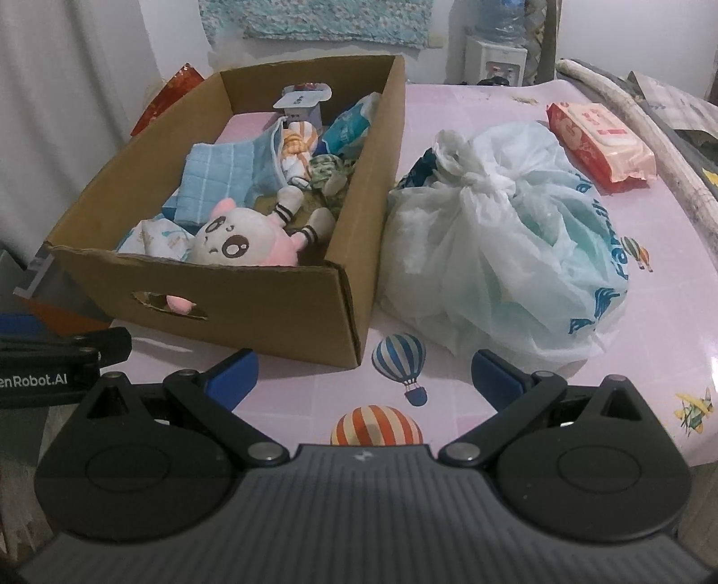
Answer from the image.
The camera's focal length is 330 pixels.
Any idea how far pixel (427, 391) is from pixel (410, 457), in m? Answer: 0.184 m
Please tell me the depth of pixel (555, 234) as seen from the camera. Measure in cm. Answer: 18.7 cm
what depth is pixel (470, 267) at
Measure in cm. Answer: 20.9 cm
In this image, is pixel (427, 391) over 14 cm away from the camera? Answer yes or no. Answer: yes
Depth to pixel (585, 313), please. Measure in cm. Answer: 18.2 cm
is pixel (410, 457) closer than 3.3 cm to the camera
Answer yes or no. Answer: no
